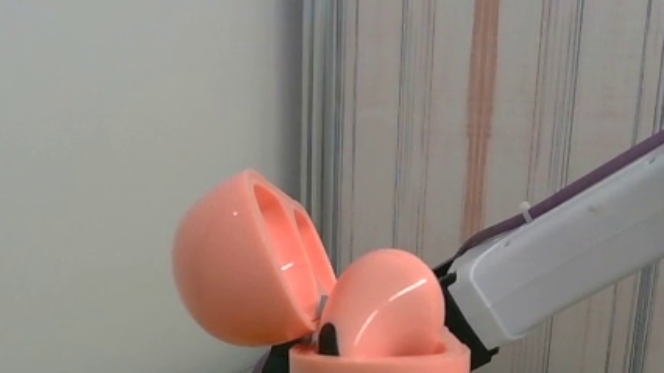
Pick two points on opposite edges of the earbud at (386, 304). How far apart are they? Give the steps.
Physical size ≈ 1.4 cm
Endpoints: (326, 304), (443, 304)
Size in the image = 443 − 326 = 117 px
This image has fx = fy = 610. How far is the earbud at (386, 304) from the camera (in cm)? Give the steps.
Depth = focal length × physical size ÷ size in the image = 610 × 1.4 ÷ 117 = 7.3 cm
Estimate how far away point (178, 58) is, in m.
0.76
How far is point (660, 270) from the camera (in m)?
0.72
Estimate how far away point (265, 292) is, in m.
0.07
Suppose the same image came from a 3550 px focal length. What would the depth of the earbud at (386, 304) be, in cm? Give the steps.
Depth = focal length × physical size ÷ size in the image = 3550 × 1.4 ÷ 117 = 42.5 cm
